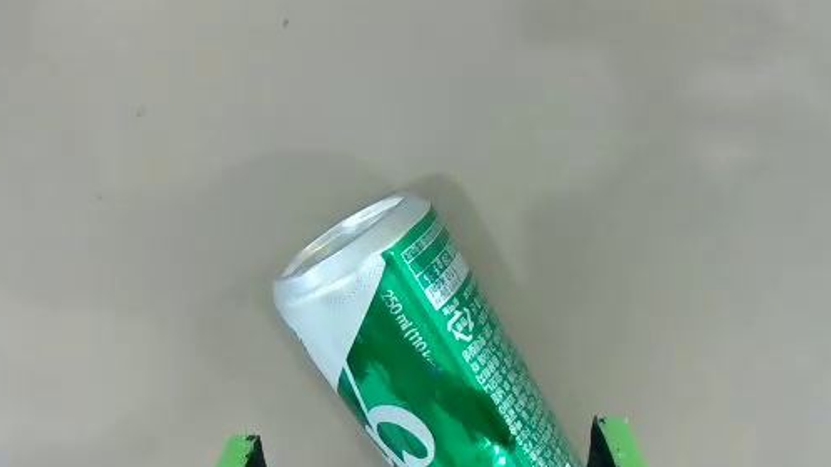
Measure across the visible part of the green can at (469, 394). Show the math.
Actual span ≈ 4.9 cm
Opposite edges: (379, 450), (523, 362)
Span in the image = √((523 - 379)² + (450 - 362)²) = 169 px
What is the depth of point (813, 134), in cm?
16.3
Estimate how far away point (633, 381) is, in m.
0.201
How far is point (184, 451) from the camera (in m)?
0.246
